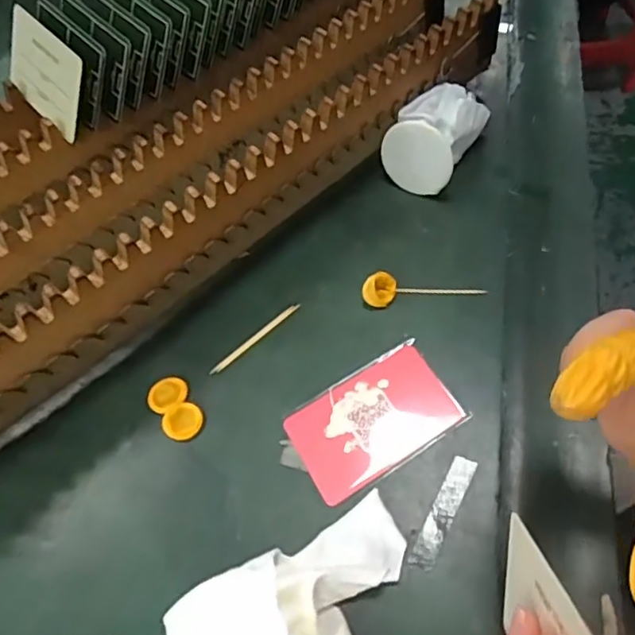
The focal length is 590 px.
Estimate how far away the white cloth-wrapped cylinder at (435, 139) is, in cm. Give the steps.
Opposite edges: (464, 87), (397, 186)
True size ≈ 8.4 cm
Size in pixels = √((464 − 397)² + (186 − 87)²) = 120 px
Depth = focal length × true size / size in pixels = 590 × 8.4 / 120 = 41.3 cm
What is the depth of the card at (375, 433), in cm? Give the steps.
Opposite edges: (303, 466), (439, 378)
True size ≈ 8.9 cm
Size in pixels = √((439 − 303)² + (466 − 378)²) = 162 px
Depth = focal length × true size / size in pixels = 590 × 8.9 / 162 = 32.4 cm
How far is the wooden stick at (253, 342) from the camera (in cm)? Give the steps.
Opposite edges: (211, 375), (297, 304)
True size ≈ 6.7 cm
Size in pixels = √((297 − 211)² + (375 − 304)²) = 112 px
Depth = focal length × true size / size in pixels = 590 × 6.7 / 112 = 35.3 cm
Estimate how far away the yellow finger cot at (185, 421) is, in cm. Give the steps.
Opposite edges: (161, 421), (204, 421)
True size ≈ 2.4 cm
Size in pixels = 204 − 161 = 43 px
Depth = focal length × true size / size in pixels = 590 × 2.4 / 43 = 32.9 cm
